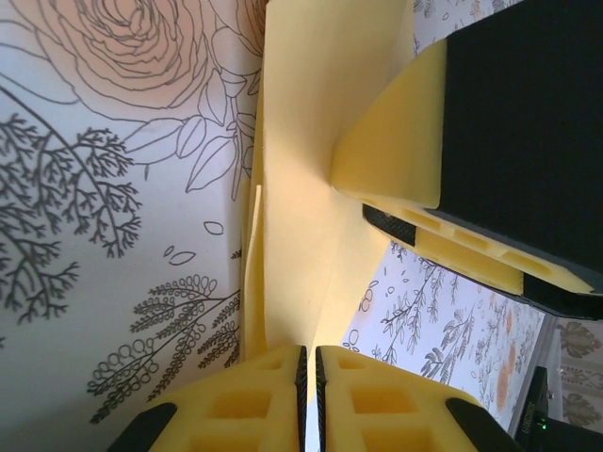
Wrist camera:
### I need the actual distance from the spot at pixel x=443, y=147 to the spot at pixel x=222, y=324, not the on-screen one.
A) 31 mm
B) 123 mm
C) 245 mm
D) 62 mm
D

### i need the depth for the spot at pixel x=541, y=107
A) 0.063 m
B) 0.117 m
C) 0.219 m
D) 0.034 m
A

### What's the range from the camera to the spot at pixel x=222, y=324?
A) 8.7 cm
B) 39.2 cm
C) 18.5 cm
A

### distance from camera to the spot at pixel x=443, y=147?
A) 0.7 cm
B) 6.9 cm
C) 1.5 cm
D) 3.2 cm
B

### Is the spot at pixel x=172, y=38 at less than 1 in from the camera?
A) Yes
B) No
B

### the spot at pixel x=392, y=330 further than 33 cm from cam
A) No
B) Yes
A

